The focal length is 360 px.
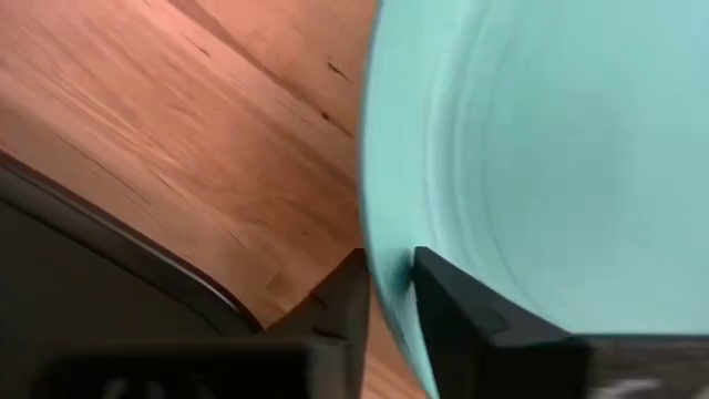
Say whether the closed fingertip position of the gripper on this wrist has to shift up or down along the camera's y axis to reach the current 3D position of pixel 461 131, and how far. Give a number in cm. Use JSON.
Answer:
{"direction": "up", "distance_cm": 3.9}

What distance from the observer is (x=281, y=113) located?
11.0 centimetres

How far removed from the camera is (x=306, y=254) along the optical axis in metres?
0.122

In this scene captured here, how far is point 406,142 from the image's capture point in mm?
103

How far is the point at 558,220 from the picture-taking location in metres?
0.117

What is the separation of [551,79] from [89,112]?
137 millimetres

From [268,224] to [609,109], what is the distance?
4.46 inches

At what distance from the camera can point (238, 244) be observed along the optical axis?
11.9cm

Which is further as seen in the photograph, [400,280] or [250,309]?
[250,309]

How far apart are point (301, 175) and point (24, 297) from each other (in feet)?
0.318

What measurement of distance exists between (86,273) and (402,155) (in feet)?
0.349

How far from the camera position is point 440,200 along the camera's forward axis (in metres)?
0.112

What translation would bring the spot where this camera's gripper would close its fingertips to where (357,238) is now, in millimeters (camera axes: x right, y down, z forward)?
(-12, -6, 13)

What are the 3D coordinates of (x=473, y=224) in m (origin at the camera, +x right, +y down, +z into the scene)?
(0.036, 0.008, 0.115)

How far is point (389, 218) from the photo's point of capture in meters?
0.098

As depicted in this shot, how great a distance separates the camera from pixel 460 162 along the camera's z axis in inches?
4.36

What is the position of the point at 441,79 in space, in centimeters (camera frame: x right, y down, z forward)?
(2.3, -3.5, 10.4)

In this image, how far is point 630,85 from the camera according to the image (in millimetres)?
110

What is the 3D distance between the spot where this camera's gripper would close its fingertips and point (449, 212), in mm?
23

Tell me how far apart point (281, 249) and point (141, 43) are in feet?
0.241

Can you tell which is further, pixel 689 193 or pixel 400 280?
pixel 689 193

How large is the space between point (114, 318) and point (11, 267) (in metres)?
0.033

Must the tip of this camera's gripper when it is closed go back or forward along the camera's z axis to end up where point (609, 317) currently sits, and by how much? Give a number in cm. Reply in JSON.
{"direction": "forward", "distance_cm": 1.9}

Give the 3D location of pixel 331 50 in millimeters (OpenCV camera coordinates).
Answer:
(-9, -44, 106)
